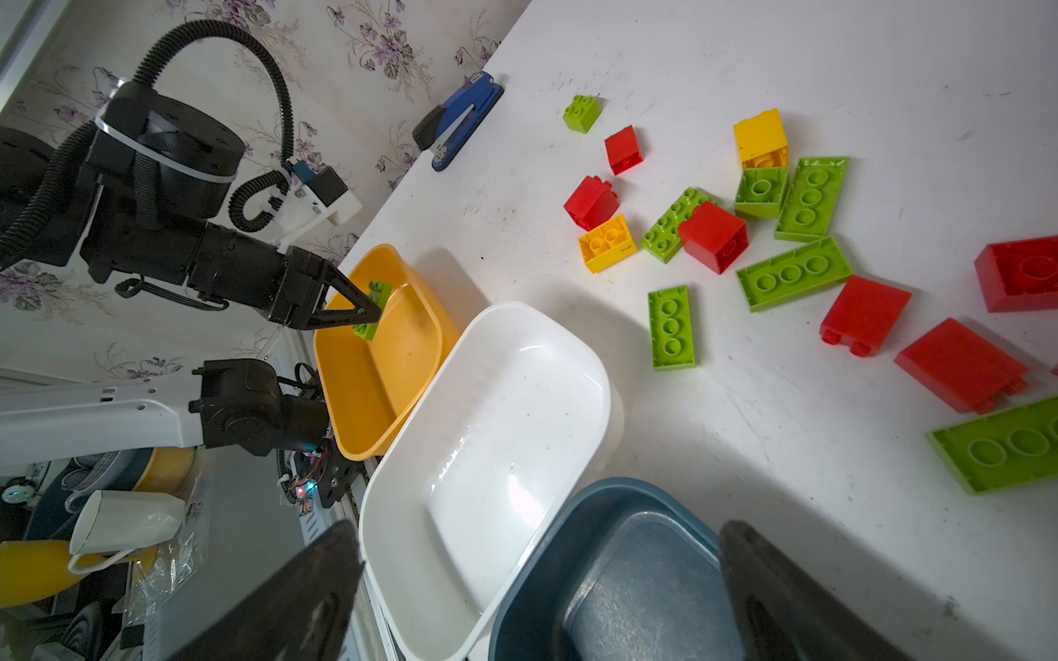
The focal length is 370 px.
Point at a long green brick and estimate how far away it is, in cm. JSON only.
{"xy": [813, 267], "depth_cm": 26.2}
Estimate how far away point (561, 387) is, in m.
0.341
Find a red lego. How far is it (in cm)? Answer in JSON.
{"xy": [868, 306], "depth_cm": 23.2}
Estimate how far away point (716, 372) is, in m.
0.280
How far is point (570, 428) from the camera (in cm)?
32.3
